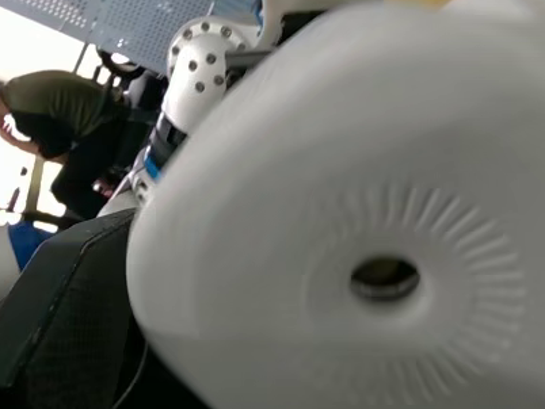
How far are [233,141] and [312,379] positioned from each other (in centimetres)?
3.3

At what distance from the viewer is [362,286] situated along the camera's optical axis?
70 millimetres

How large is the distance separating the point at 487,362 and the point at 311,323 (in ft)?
0.07

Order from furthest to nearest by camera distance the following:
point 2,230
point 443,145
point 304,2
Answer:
point 2,230 > point 304,2 > point 443,145

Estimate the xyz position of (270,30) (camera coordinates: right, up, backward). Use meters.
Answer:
(-0.001, 0.065, -0.194)

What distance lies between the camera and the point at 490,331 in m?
0.06

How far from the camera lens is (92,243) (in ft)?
0.26

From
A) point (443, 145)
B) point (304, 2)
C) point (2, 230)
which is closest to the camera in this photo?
point (443, 145)

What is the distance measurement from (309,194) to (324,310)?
0.055 feet

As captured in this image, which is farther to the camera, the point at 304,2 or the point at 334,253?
the point at 304,2

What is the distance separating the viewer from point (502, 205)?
0.195ft

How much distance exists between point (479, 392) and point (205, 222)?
4.1cm

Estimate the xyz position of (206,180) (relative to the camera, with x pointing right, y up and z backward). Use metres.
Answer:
(-0.008, 0.003, -0.062)

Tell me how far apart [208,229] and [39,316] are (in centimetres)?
2.3

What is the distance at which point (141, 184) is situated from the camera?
335 mm

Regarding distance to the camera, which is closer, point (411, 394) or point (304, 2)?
point (411, 394)

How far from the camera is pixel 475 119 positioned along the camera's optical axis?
5.6 centimetres

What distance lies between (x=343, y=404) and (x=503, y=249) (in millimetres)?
30

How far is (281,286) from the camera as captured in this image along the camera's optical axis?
0.07 metres

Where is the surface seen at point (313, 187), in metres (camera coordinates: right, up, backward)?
(0.005, 0.002, -0.060)

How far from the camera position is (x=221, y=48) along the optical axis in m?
0.29

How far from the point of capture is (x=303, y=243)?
6.4cm
